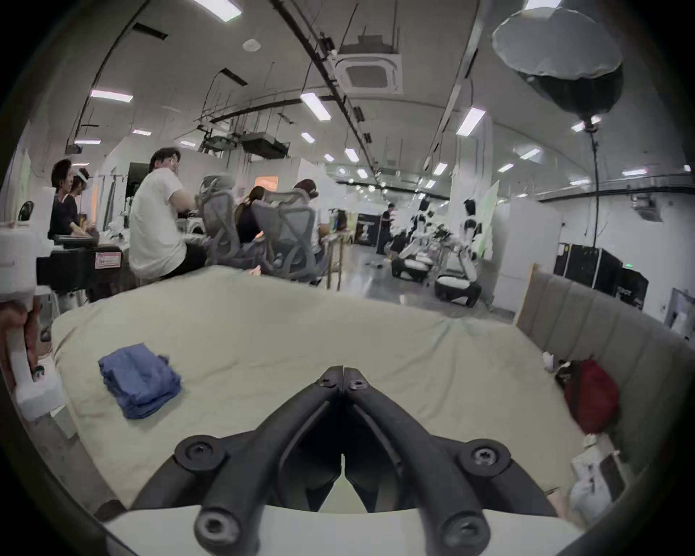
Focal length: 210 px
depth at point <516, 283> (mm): 2423
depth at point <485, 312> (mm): 2525
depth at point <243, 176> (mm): 6598
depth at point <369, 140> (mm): 6960
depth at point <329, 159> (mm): 7522
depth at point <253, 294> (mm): 913
